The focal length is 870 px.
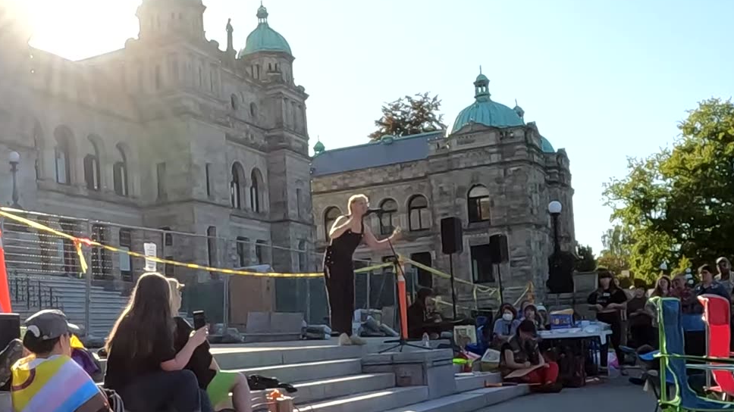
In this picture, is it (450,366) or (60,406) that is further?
(450,366)

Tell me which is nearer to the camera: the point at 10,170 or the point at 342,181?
the point at 10,170

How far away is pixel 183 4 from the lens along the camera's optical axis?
4193 cm

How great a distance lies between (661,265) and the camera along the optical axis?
39.8m

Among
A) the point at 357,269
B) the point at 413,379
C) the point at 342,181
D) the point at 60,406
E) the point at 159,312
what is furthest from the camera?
the point at 342,181

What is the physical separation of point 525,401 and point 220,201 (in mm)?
31233

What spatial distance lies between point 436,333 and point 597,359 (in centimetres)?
390

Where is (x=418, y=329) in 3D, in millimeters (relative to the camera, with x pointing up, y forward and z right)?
(-2583, 18013, 1067)

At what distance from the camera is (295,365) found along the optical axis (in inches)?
360

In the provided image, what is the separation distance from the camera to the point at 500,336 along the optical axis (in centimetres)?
1382

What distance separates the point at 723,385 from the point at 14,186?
2074 centimetres

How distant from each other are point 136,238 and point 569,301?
1542cm

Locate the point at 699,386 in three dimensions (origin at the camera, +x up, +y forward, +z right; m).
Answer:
(-1.46, 6.92, 2.68)

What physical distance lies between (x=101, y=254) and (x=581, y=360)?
854 cm

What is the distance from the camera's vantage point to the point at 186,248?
1254 inches

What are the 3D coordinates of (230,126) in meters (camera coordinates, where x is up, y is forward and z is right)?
(4.02, 43.64, -6.87)

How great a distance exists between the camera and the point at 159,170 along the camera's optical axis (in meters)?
40.0

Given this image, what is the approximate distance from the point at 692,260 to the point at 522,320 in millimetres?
28648

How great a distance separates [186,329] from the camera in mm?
6623

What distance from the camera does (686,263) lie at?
38988 mm

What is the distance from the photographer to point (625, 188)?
4192 centimetres

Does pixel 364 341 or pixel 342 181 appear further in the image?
pixel 342 181

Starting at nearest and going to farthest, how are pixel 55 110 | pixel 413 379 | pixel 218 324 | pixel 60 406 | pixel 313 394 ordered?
pixel 60 406 → pixel 313 394 → pixel 413 379 → pixel 218 324 → pixel 55 110
